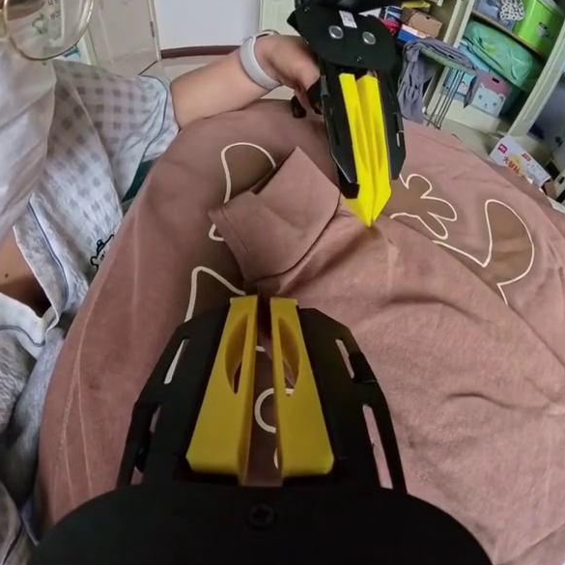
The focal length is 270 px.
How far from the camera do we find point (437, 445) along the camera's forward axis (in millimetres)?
145

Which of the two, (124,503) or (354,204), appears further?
(354,204)

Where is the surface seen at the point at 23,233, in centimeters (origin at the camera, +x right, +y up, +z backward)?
(-21.5, 4.7, -16.2)

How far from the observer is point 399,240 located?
0.719 ft

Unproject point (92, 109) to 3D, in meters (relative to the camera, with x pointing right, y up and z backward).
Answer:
(-0.193, 0.185, -0.209)

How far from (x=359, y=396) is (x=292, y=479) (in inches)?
1.22

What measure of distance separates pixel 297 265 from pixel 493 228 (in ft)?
0.87

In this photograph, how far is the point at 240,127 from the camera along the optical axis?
29.2 centimetres

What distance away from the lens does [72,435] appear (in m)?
0.13

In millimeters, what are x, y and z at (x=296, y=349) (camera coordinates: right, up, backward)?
(5, -23, -92)

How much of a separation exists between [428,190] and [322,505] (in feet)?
1.07

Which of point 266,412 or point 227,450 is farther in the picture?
point 266,412

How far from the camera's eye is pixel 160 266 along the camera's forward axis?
19.3 centimetres

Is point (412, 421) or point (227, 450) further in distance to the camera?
point (412, 421)

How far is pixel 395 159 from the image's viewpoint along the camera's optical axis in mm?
189

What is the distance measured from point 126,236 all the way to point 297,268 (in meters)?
0.15

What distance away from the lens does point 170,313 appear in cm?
17.5

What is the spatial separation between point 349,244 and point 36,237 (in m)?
0.26

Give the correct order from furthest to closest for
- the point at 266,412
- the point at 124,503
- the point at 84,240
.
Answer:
the point at 84,240 → the point at 266,412 → the point at 124,503

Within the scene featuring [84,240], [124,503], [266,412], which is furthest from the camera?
[84,240]

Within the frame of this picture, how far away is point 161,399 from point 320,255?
0.496 ft

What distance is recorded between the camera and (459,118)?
1490 mm

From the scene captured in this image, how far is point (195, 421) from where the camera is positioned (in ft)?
0.21
